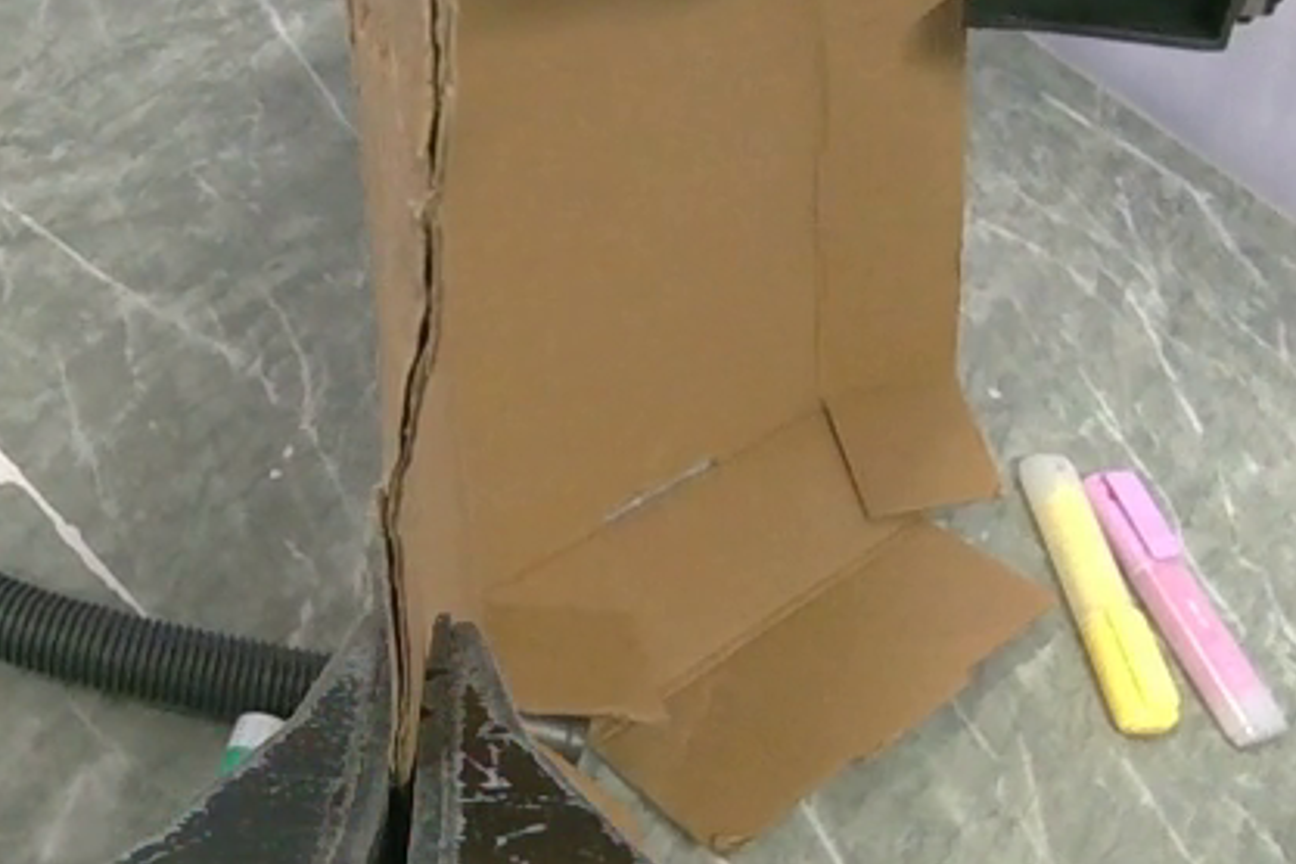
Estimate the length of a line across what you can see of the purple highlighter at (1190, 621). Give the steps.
Real size ≈ 11.5 cm
Opposite edges: (1103, 473), (1260, 741)
Size in the image = √((1260 − 1103)² + (741 − 473)²) = 311 px
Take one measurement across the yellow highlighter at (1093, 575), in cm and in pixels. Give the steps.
Real size ≈ 11.9 cm
Opposite edges: (1045, 454), (1157, 734)
Size in the image = √((1157 − 1045)² + (734 − 454)²) = 302 px
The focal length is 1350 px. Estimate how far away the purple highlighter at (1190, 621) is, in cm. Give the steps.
Distance = focal length × real size / size in the image = 1350 × 11.5 / 311 = 49.9 cm
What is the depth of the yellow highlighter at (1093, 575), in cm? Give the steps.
Distance = focal length × real size / size in the image = 1350 × 11.9 / 302 = 53.2 cm
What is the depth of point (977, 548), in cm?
51.5
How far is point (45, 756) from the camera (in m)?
0.395
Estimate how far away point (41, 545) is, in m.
0.435
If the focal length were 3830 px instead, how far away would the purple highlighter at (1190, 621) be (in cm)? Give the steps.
Distance = focal length × real size / size in the image = 3830 × 11.5 / 311 = 141.6 cm
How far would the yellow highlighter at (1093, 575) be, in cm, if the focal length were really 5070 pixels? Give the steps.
Distance = focal length × real size / size in the image = 5070 × 11.9 / 302 = 199.8 cm
